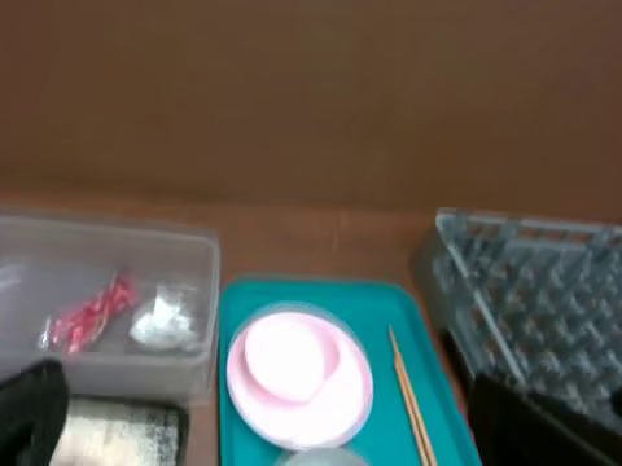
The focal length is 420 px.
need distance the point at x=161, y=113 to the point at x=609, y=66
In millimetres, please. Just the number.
725

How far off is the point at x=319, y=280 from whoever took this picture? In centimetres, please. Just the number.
68

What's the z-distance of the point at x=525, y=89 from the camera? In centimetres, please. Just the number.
73

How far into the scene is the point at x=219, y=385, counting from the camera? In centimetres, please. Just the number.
51

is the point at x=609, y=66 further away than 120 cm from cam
no

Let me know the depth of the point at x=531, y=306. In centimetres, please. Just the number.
64

